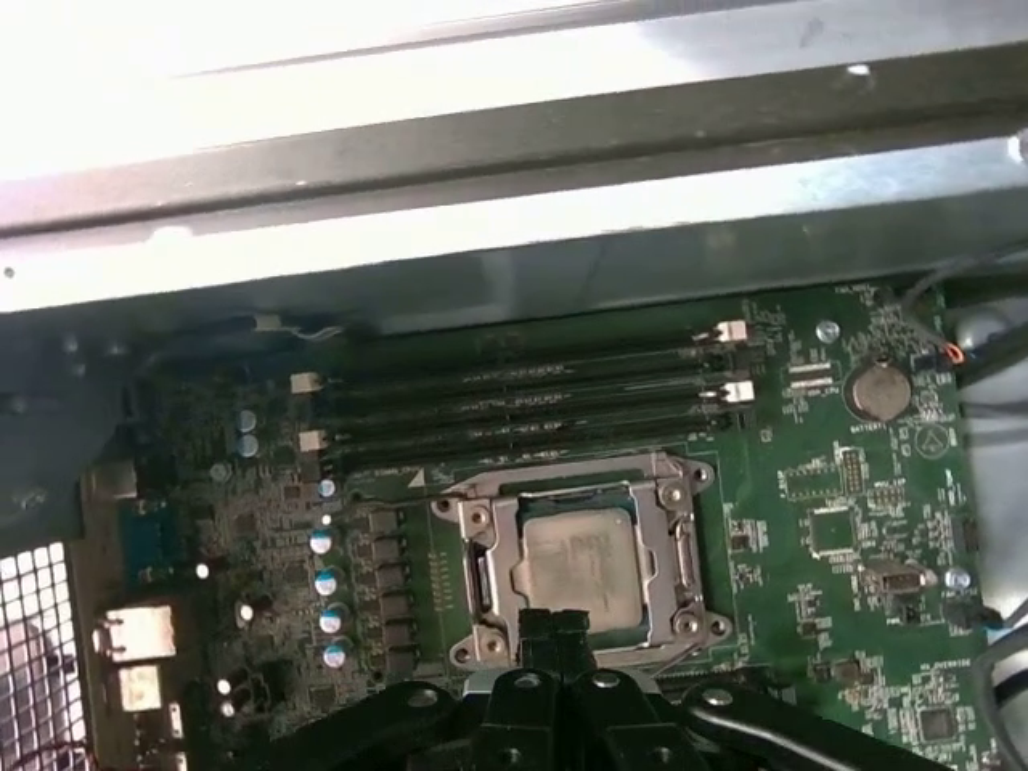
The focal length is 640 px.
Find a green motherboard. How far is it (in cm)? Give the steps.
Position in the image: (726, 474)
Edge pixels: (129, 582), (973, 522)
Apparent size = √((973 - 129)² + (582 - 522)²) = 846 px
True size ≈ 30.2 cm
Depth = focal length × true size / apparent size = 640 × 30.2 / 846 = 22.8 cm
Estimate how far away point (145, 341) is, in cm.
18.0
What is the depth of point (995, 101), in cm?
8.3
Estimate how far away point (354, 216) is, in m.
0.09
